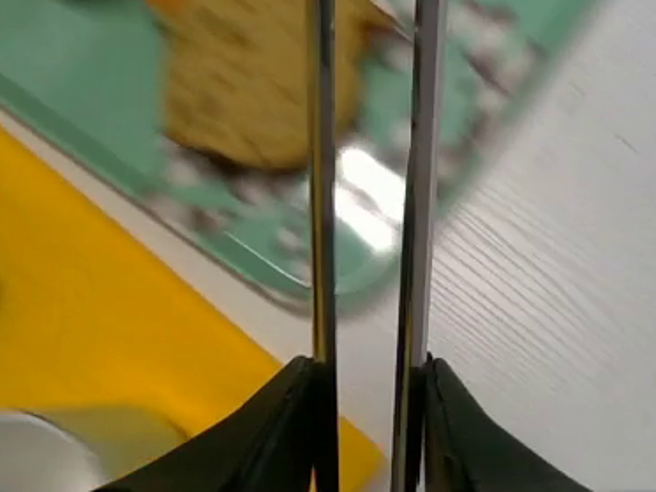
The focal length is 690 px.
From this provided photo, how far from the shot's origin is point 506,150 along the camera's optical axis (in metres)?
0.331

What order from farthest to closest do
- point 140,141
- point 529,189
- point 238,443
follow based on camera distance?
point 140,141
point 529,189
point 238,443

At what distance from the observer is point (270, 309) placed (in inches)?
13.21

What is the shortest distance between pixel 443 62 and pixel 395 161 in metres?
0.054

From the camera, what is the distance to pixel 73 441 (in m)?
0.223

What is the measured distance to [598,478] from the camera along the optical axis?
0.982 ft

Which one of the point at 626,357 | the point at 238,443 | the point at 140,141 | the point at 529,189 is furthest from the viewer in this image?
the point at 140,141

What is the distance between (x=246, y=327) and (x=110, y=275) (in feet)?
0.231

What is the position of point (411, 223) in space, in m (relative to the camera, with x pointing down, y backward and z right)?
(-0.011, -0.331, 0.040)

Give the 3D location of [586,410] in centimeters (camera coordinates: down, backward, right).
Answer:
(7.6, -30.6, 12.0)

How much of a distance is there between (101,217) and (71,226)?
15mm

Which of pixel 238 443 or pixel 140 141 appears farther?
pixel 140 141

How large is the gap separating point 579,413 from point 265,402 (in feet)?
0.771

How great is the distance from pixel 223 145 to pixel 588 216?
6.75 inches

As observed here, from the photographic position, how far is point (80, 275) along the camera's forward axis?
0.346 metres

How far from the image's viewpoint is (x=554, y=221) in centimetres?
32.3

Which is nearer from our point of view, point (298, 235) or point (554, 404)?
point (554, 404)

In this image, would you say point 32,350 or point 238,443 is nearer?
point 238,443

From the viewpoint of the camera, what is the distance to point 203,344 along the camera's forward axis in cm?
33.0

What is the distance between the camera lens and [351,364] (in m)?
0.325

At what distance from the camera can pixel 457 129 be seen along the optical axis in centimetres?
33.6

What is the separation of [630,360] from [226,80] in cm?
22.0

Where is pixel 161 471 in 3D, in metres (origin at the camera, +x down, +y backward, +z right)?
(0.028, -0.087, -0.021)
